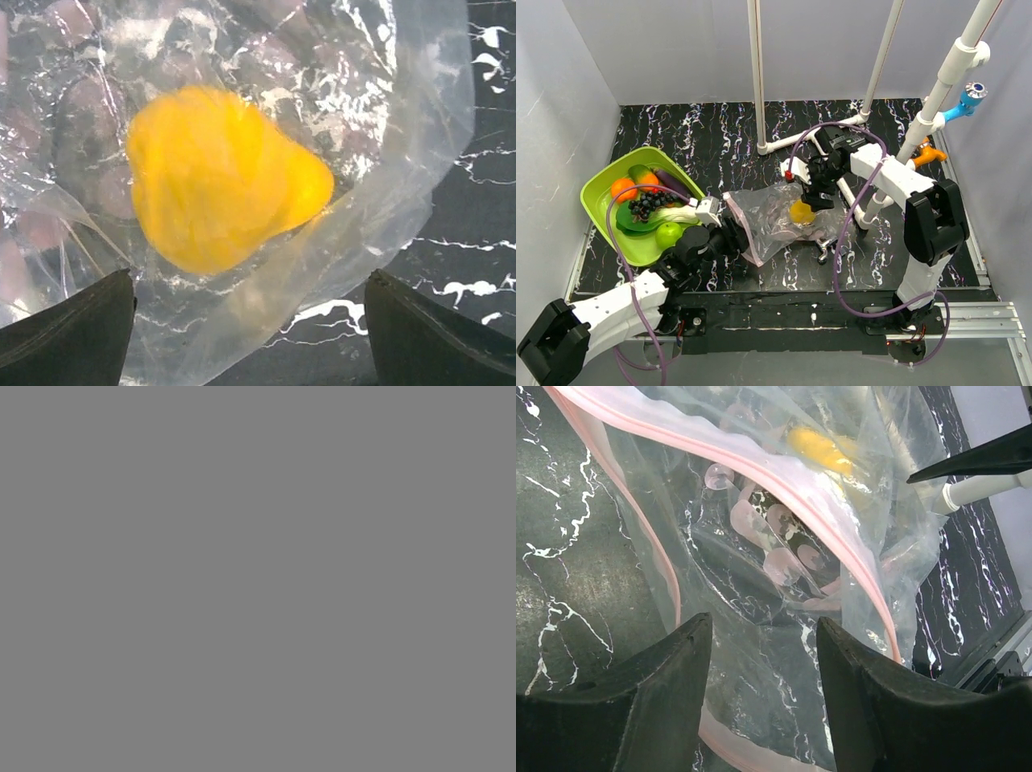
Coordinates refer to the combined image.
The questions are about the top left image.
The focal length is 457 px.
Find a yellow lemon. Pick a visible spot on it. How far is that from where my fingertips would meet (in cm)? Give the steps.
Where the fingertips would meet: pixel (248, 277), depth: about 14.9 cm
Yellow lemon: pixel (223, 177), depth: about 19.5 cm
Forward = object depth - fingertip depth = 19.5 - 14.9 = 4.6 cm
Right of the fingertips: about -1.1 cm
Down from the fingertips: about -3.6 cm
Straight-line distance = sqrt(forward^2 + right^2 + down^2) = sqrt(4.6^2 + (-1.1)^2 + (-3.6)^2) = 5.9 cm
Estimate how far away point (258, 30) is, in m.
0.205
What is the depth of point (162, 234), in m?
0.203
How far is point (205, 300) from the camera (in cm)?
24.0
